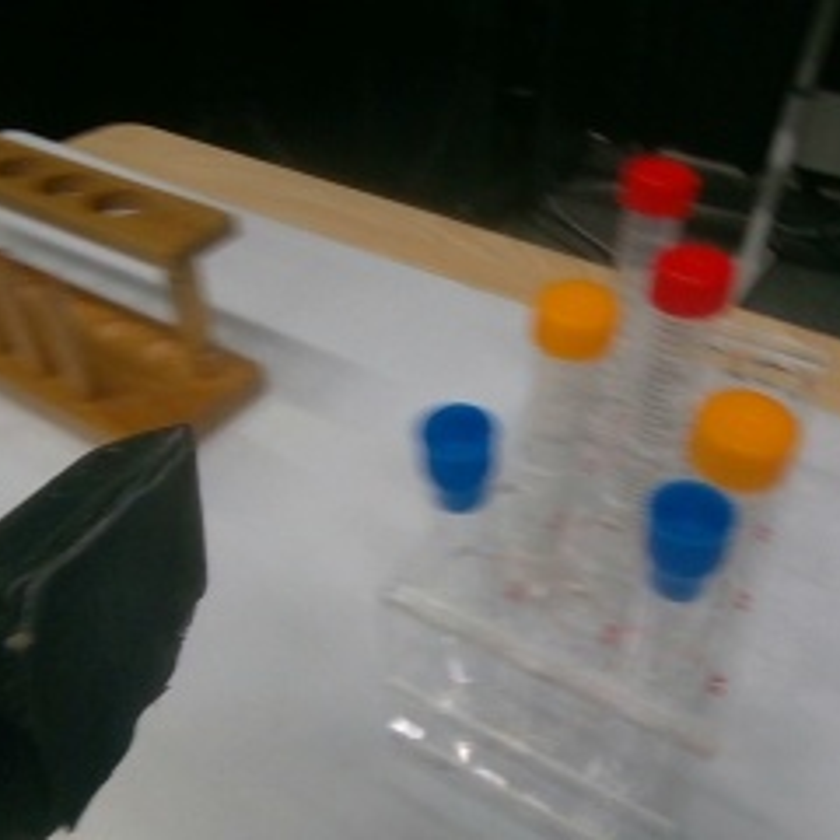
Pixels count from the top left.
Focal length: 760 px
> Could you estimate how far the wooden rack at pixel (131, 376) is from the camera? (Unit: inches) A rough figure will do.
Around 13 in.
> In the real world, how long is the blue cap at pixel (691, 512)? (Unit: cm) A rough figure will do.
My estimate is 2 cm.
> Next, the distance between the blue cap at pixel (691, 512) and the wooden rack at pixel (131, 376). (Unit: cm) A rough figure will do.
Best guess: 26 cm.
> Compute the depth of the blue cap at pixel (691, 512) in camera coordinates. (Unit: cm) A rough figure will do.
It's roughly 14 cm from the lens.
